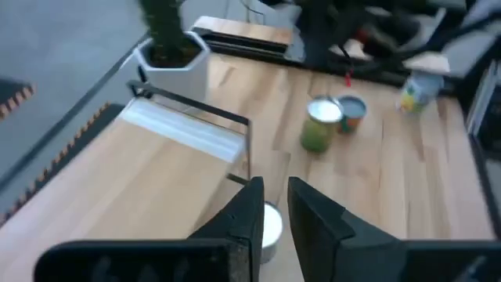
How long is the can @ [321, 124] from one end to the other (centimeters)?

11.5 centimetres

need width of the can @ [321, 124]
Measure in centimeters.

5.9 centimetres

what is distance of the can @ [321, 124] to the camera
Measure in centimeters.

45.7 centimetres

